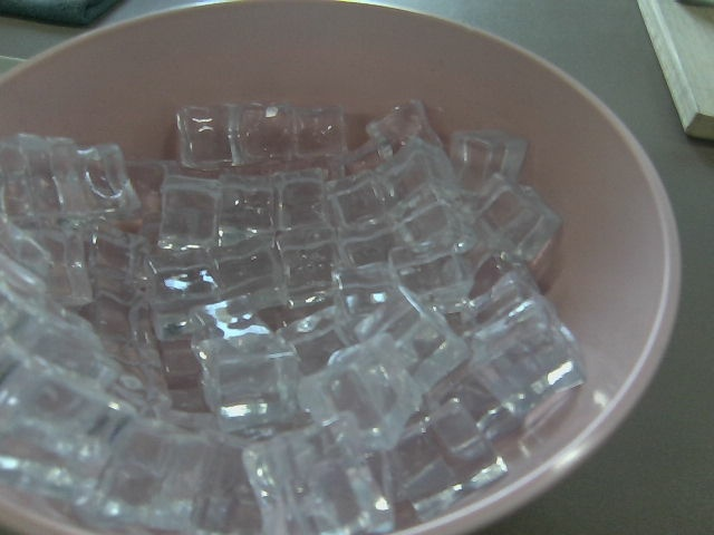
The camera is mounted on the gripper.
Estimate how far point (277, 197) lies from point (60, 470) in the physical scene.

12.4 cm.

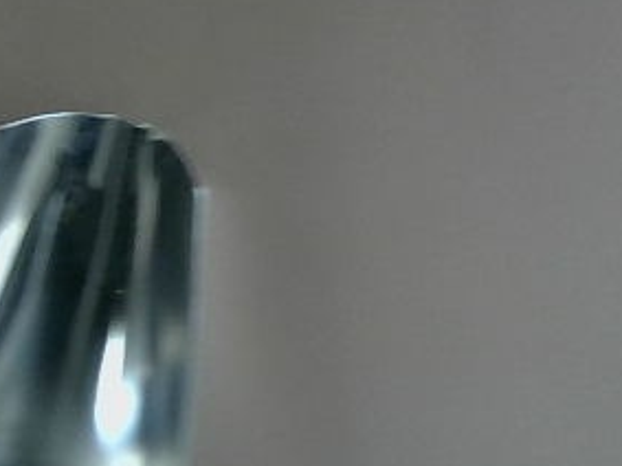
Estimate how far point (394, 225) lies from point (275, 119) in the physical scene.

4.6 cm.

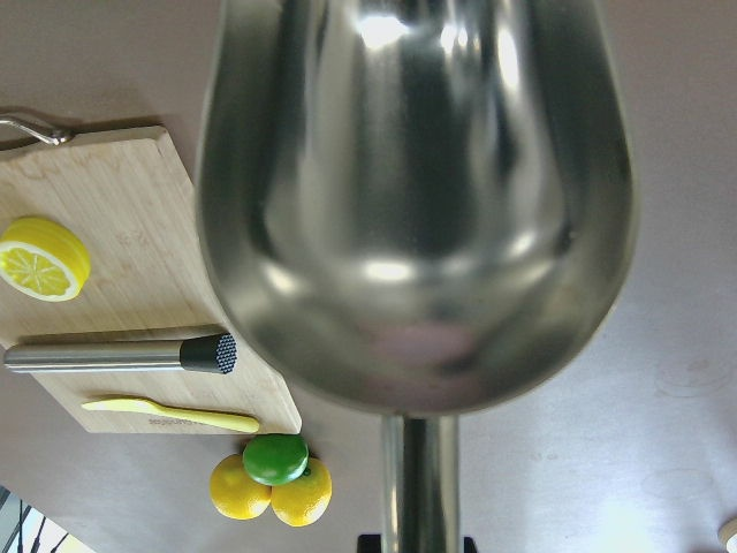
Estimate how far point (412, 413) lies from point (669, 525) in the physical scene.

60.3 cm.

